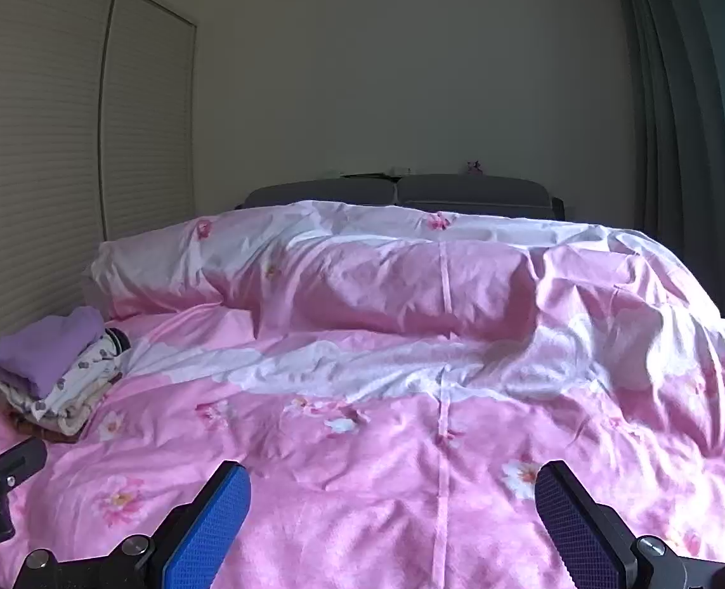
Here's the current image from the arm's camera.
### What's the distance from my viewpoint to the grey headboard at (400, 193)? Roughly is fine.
216 centimetres.

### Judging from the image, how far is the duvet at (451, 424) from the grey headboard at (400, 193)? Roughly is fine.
183 centimetres.

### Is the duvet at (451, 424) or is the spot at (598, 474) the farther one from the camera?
The duvet at (451, 424).

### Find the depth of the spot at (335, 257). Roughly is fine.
77 centimetres.

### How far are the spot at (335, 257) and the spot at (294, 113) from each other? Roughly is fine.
198 centimetres.

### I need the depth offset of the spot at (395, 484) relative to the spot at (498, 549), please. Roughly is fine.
12 centimetres.

